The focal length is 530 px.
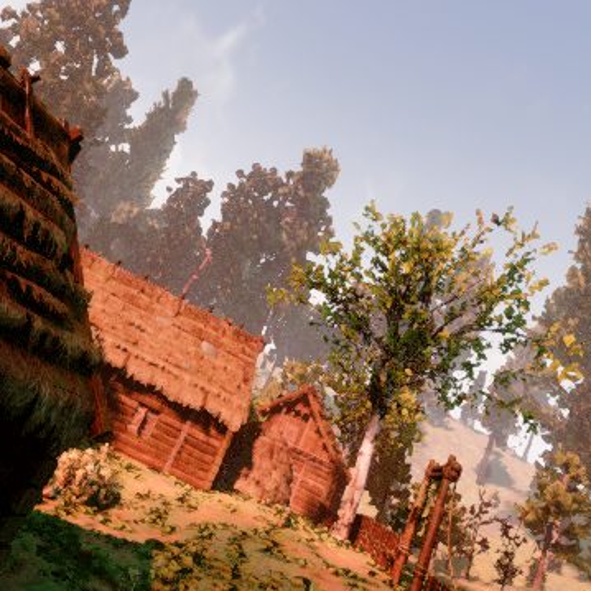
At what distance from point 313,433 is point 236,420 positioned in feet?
48.9

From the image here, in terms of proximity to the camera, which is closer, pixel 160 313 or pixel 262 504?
pixel 262 504

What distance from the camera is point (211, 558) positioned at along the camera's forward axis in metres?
14.9

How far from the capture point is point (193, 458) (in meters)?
24.7

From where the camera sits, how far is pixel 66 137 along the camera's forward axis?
1027cm

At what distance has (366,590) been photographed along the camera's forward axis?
14465 millimetres

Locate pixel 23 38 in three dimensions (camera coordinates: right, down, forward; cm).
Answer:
(-3736, -3527, 6651)

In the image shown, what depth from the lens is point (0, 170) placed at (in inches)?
292

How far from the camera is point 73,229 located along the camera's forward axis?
29.5 feet

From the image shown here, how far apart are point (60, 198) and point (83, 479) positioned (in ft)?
40.5

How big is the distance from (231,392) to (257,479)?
4139 millimetres

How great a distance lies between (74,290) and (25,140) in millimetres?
2798

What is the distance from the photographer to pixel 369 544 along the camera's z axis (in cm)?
2226

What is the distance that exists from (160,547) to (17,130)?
11890 mm

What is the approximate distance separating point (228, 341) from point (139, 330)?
16.2 ft

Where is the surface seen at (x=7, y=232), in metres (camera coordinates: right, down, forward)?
(-4.10, -0.90, 7.17)

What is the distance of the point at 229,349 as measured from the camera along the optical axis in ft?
93.3

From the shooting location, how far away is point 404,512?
969 inches

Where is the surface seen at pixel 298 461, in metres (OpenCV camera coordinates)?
(0.06, 11.25, 38.10)

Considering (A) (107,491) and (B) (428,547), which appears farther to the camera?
(A) (107,491)

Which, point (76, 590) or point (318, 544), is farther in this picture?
point (318, 544)

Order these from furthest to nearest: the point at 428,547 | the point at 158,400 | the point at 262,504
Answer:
the point at 158,400 > the point at 262,504 > the point at 428,547

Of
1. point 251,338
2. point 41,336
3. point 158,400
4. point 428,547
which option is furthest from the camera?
point 251,338
